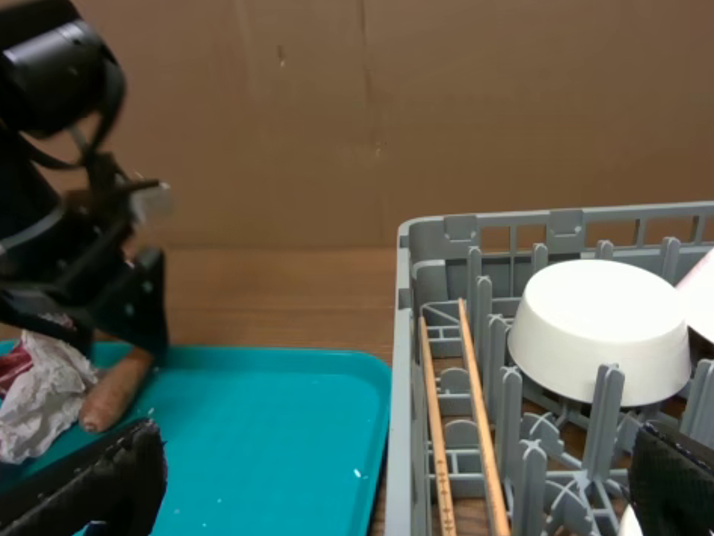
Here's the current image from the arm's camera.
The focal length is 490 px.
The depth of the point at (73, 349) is 394 mm.
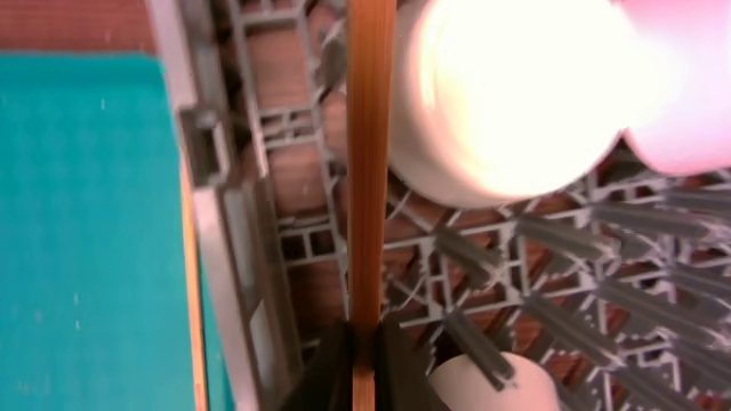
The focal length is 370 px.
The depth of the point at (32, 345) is 226 mm.
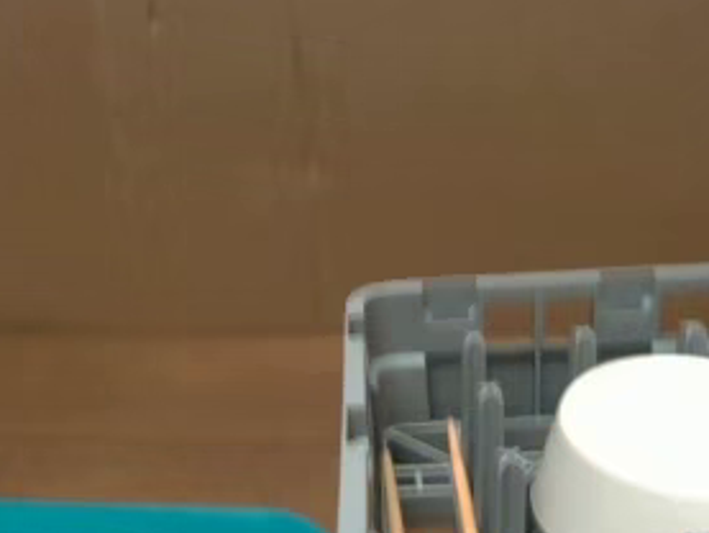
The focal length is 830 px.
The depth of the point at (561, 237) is 590 mm.
